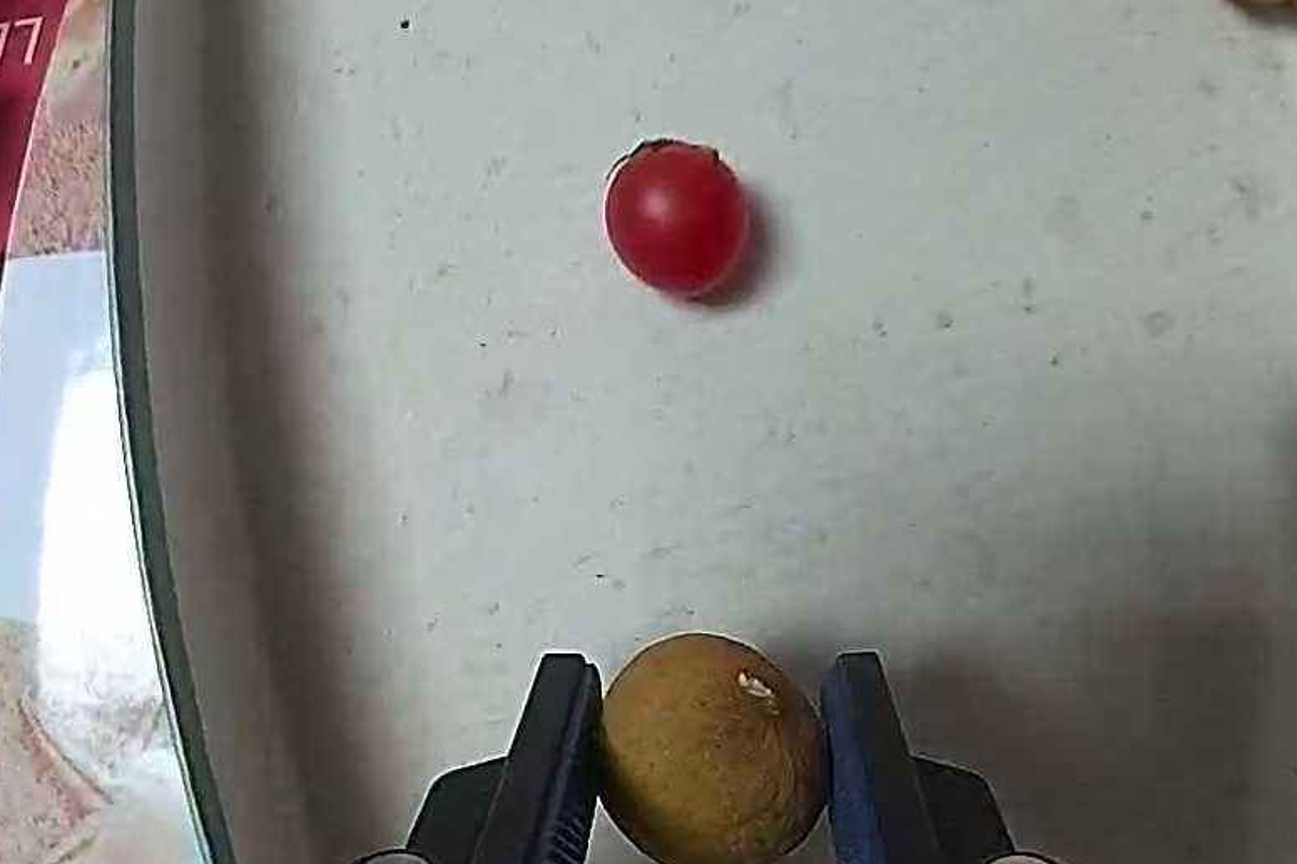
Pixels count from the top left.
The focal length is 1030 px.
relative to the tan fruit located at (716, 767), is the red cherry tomato located at (679, 209) down or up in the photo
Answer: up
Would the red cherry tomato located at (679, 209) be too wide for fingers opened to 0.9 cm?
Answer: yes
